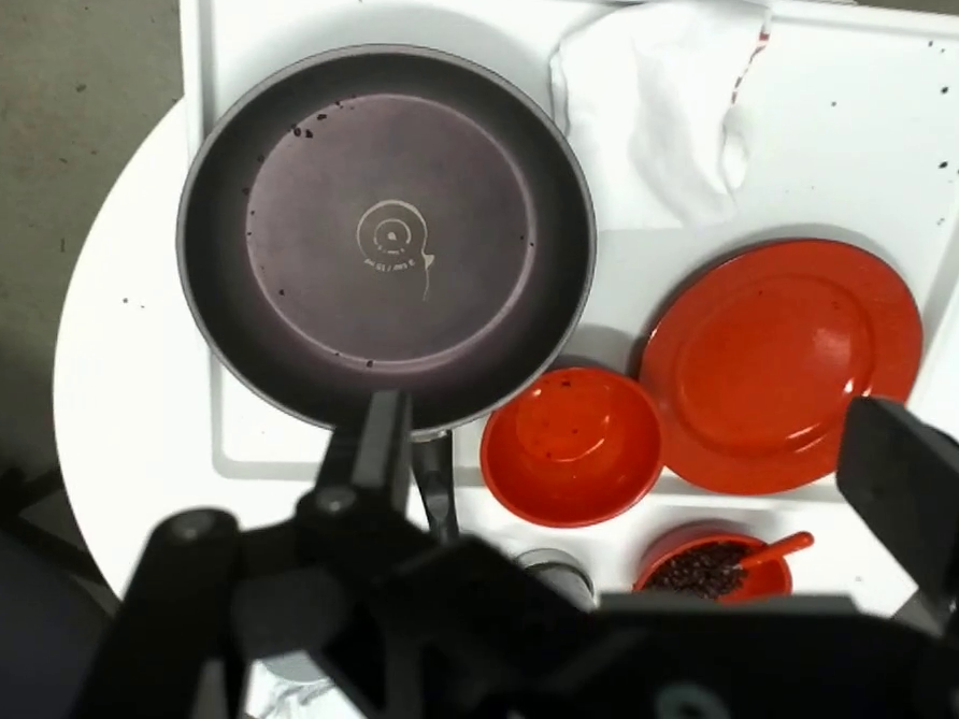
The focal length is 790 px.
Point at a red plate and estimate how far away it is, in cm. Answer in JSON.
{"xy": [786, 339], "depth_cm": 70.5}
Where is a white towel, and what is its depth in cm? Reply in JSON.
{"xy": [647, 67], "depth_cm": 59.8}
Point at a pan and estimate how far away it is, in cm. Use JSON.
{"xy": [389, 236], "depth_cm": 64.1}
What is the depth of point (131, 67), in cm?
128.4
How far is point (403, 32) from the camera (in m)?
0.590
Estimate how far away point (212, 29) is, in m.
0.575
